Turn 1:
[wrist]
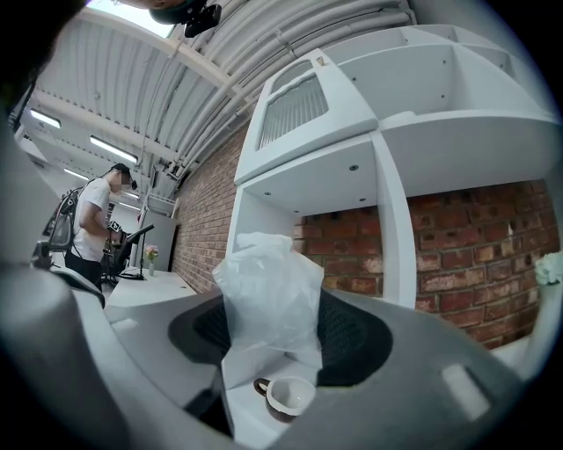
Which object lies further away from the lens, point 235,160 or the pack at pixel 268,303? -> Point 235,160
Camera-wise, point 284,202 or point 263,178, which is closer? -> Point 263,178
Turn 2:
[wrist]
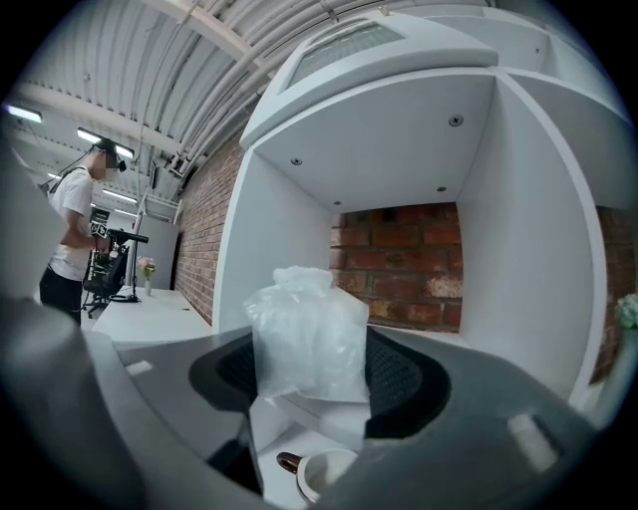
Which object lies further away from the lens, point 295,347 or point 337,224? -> Point 337,224
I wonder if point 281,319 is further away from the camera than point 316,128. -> No
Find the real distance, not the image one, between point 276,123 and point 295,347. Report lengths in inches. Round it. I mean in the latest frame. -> 8 in
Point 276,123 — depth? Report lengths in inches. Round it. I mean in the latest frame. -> 5 in
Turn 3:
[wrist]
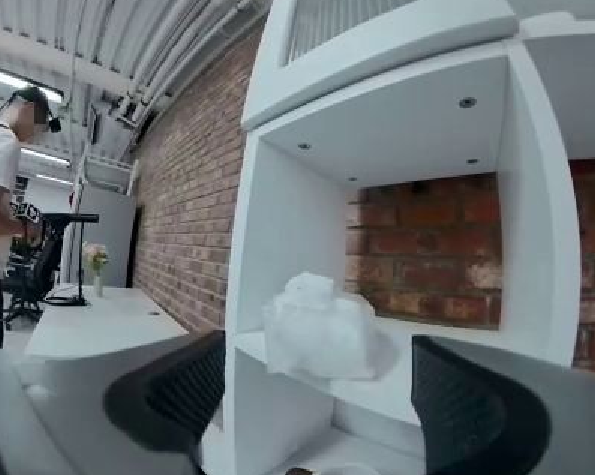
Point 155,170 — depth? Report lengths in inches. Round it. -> 71 in
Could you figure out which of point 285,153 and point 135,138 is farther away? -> Point 135,138
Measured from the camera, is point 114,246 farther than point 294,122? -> Yes
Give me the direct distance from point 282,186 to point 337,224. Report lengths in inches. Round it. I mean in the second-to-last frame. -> 10 in
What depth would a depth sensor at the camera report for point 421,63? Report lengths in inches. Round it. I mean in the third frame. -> 5 in
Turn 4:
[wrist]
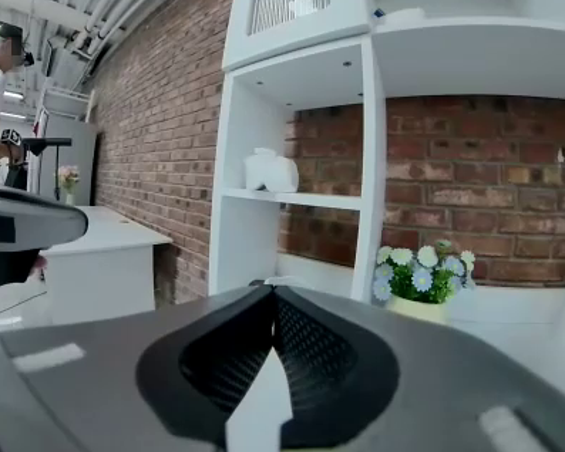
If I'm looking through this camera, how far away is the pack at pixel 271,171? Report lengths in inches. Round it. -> 13 in
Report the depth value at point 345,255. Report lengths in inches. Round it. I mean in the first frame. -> 15 in
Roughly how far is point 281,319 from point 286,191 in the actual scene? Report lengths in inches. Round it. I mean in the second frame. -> 8 in
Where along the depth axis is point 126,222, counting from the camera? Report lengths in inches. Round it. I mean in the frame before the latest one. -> 69 in
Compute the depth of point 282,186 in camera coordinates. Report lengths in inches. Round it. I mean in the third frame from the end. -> 8 in
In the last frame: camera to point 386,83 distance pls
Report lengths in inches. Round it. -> 14 in
